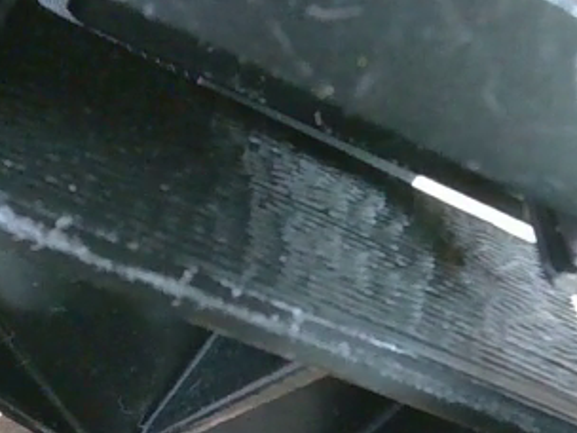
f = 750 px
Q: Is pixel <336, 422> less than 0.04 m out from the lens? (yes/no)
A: No.
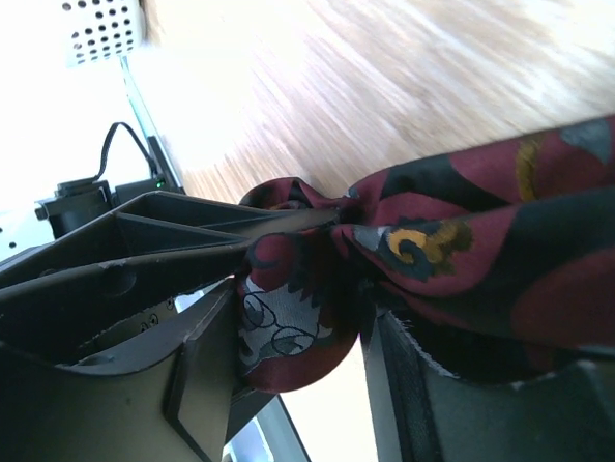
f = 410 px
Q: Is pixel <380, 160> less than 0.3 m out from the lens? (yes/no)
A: Yes.
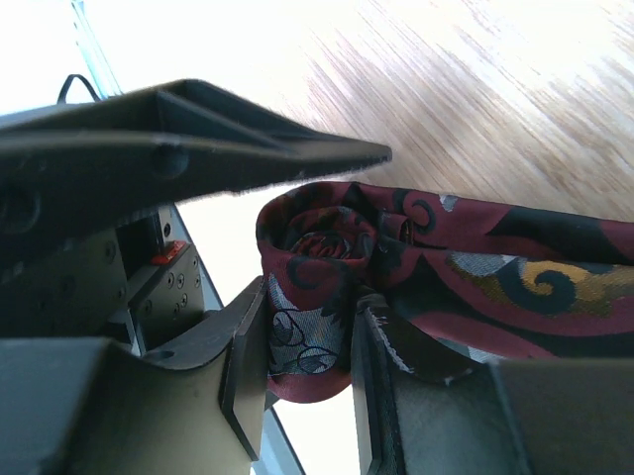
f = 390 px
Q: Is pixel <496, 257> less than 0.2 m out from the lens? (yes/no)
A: Yes.
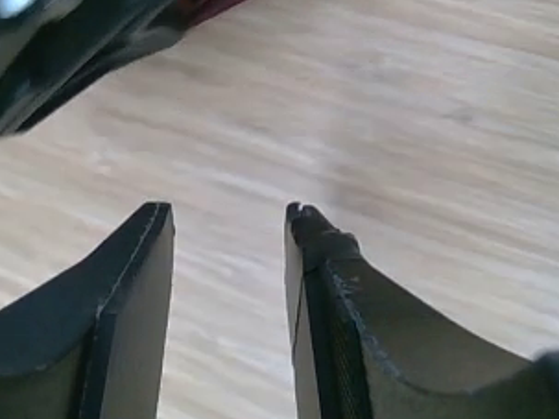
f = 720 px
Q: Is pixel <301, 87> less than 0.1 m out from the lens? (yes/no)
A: No.
